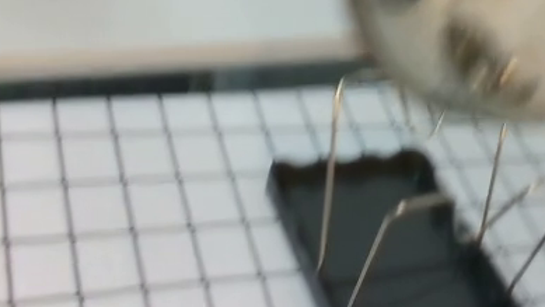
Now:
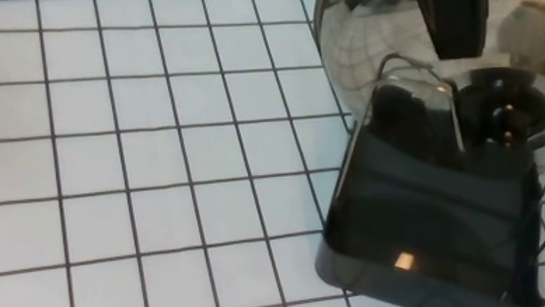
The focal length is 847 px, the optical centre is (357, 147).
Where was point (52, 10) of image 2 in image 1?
[11, 115]
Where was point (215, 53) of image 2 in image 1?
[173, 158]
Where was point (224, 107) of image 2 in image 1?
[181, 211]
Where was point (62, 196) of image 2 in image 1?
[13, 303]
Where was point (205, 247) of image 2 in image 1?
out of view
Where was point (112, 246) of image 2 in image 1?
out of view
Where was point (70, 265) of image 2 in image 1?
out of view
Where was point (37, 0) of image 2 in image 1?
out of view
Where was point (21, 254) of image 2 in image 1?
out of view
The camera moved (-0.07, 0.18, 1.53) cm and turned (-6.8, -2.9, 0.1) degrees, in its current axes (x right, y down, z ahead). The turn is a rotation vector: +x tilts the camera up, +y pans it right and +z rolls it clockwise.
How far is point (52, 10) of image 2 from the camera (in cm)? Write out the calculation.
In image 1: (11, 115)
Lens distortion: small
Without the rotation = (11, 115) rotated by (6.8, 2.9, -0.1) degrees = (56, 16)
Disparity in y = 16 - 10 = 6 px, too small to triangulate
Estimated depth: about 63.2 cm
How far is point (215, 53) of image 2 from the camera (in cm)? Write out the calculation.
In image 1: (173, 158)
Lens distortion: small
Without the rotation = (173, 158) rotated by (6.8, 2.9, -0.1) degrees = (217, 58)
Disparity in y = 58 - 53 = 5 px, too small to triangulate
Estimated depth: about 64.3 cm
